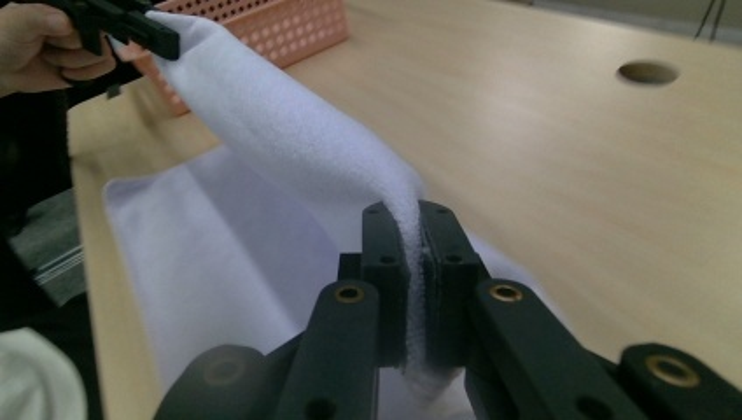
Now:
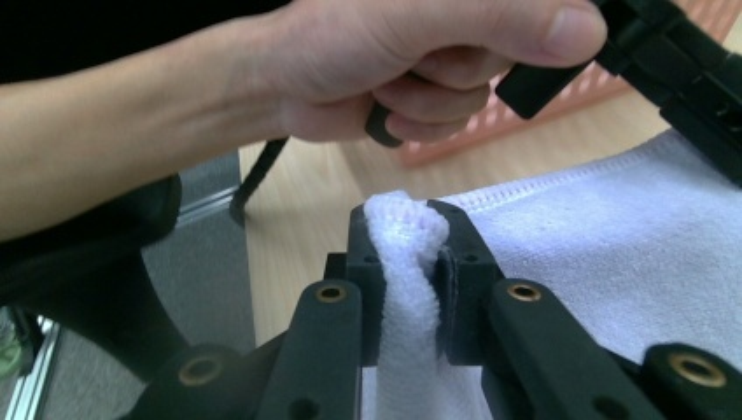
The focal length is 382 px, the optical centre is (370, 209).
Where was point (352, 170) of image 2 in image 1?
[145, 126]
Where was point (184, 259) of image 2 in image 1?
hidden
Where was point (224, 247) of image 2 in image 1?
hidden
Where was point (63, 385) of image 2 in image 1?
out of view
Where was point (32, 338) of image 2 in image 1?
out of view
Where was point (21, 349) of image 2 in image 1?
out of view
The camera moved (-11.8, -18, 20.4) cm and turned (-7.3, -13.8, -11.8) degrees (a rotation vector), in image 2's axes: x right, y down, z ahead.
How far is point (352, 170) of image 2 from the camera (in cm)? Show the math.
Match in image 1: (145, 126)
Lens distortion: small
Without the rotation = (145, 126) rotated by (7.3, 13.8, 11.8) degrees = (273, 51)
Disparity in y = 51 − 170 = -119 px
Pixels from centre = 51 − 209 = -158 px
Depth = (focal length × move down − pixels from centre × move ahead) / disparity = (382 × (-18) − (-158) × 20.4) / (-119) = (-6876 − (-3223.2)) / (-119) = -3652.8 / (-119) = 30.7 cm
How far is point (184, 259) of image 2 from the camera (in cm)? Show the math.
Match in image 1: hidden, so can't triangulate
Estimated depth ≈ 116.3 cm
